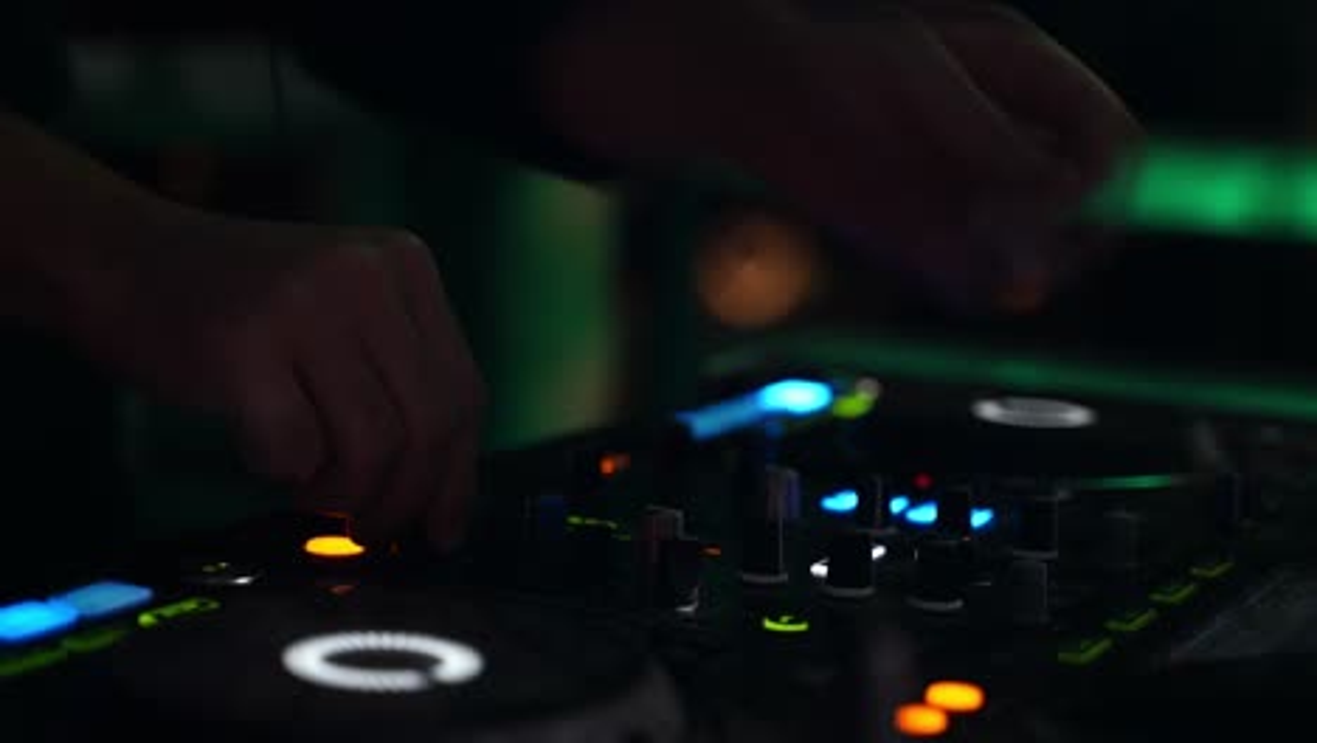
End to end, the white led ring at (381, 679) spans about 44 millimetres.
